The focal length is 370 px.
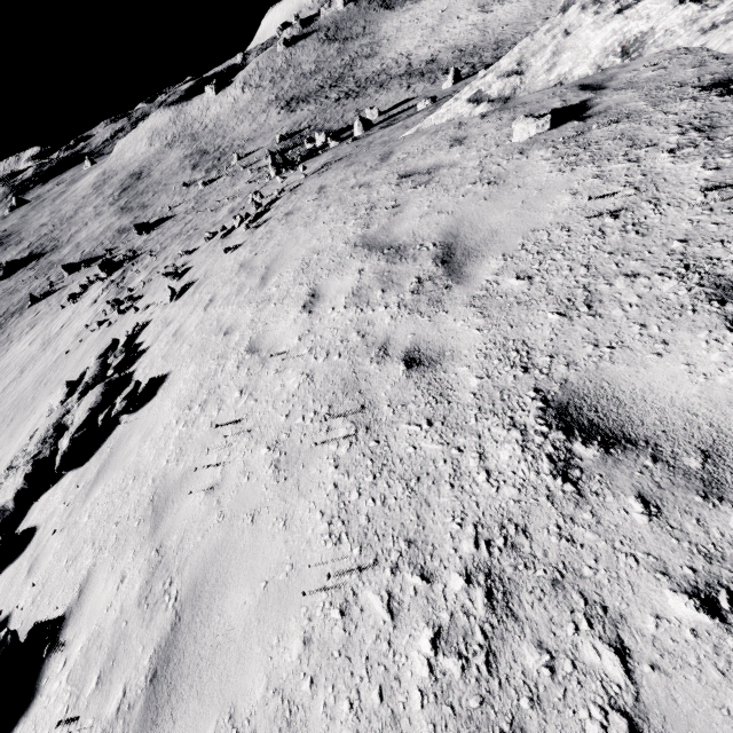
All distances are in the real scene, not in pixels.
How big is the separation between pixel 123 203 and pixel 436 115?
77003mm

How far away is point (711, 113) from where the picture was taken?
327 centimetres

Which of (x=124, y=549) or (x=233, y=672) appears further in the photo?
(x=124, y=549)

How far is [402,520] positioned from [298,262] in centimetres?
502

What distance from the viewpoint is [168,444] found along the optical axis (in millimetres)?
4730

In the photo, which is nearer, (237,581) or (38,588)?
(237,581)

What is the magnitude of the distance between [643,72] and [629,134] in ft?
6.74

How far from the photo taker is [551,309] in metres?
2.66

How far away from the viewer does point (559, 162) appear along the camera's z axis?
4.02 metres

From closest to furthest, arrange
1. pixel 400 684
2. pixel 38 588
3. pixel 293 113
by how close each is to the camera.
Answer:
pixel 400 684 < pixel 38 588 < pixel 293 113

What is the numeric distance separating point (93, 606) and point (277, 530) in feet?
7.75

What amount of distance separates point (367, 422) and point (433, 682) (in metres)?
1.62

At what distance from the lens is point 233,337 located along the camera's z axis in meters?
5.85

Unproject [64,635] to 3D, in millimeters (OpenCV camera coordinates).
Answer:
(-2837, 2525, 3445)

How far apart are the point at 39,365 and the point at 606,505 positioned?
2715 centimetres

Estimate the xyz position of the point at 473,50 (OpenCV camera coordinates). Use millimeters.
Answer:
(12272, -36159, 42000)

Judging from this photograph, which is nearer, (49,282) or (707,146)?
(707,146)

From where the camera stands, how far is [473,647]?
1630 mm

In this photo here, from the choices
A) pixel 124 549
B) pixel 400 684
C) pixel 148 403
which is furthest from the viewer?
pixel 148 403

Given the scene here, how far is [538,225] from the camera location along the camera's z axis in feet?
11.2

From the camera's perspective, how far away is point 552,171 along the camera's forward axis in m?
3.95

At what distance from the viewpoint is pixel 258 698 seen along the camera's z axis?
77.3 inches

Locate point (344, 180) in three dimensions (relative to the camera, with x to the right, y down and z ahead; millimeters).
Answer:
(-535, -4455, 8773)
